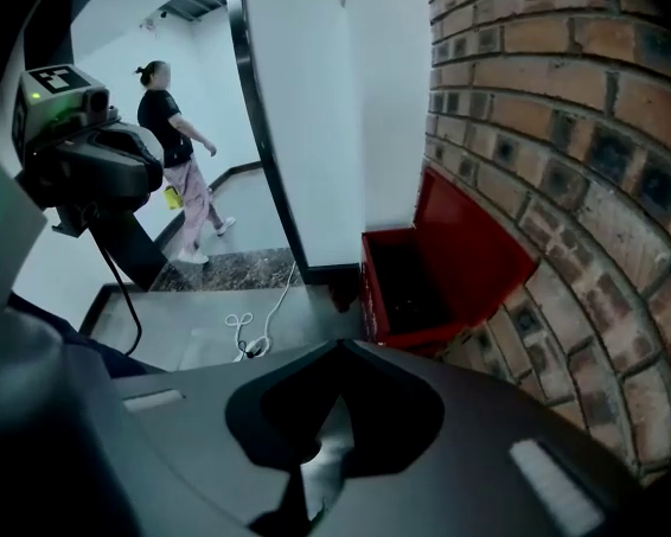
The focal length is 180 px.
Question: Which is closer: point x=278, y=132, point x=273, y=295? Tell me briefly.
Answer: Of point x=278, y=132 and point x=273, y=295, the lower depth value goes to point x=278, y=132.

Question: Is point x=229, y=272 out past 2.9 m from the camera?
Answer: No

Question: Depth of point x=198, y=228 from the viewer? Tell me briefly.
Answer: The range from the camera to point x=198, y=228 is 1.42 m.

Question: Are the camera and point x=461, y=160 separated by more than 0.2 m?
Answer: Yes

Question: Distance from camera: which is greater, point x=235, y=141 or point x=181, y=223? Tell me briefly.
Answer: Of point x=235, y=141 and point x=181, y=223, the one sitting further away is point x=235, y=141.

